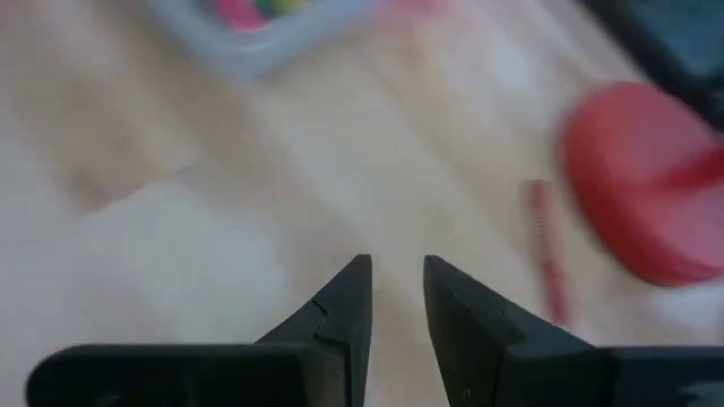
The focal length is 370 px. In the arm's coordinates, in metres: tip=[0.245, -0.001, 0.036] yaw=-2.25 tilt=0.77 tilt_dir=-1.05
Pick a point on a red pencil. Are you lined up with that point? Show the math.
Red pencil: at (546, 249)
Spot straight below the gripper: (342, 291)
Gap right in the image ≈ 0.122 m
Gap up in the image ≈ 0.029 m
Image right, in the arm's axes = (cos(yaw), sin(yaw)) = (cos(-2.25), sin(-2.25)) = (-0.628, -0.778)
Image up, in the arm's axes = (-sin(yaw), cos(yaw)) = (0.778, -0.628)
Move = gap right * image right + gap up * image up = 0.122 * (-0.628, -0.778) + 0.029 * (0.778, -0.628) = (-0.054, -0.113) m
Goal = tip + move = (0.245, -0.001) + (-0.054, -0.113) = (0.191, -0.114) m
Distance to move = sqrt((-0.054)^2 + (-0.113)^2) = 0.125 m
Lined up (within 0.02 m)? 0.125 >= 0.02, so no
